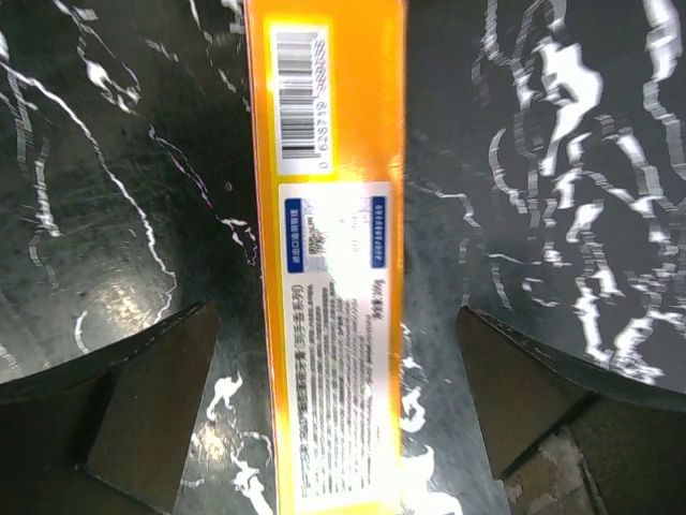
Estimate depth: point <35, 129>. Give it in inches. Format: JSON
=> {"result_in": 5.7}
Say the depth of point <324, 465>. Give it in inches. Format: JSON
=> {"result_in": 6.0}
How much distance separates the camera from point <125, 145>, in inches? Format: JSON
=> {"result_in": 6.0}
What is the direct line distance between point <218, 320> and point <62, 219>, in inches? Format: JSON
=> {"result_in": 2.7}
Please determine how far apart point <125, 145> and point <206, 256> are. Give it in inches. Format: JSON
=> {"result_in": 2.0}
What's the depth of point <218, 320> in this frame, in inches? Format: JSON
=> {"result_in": 5.9}
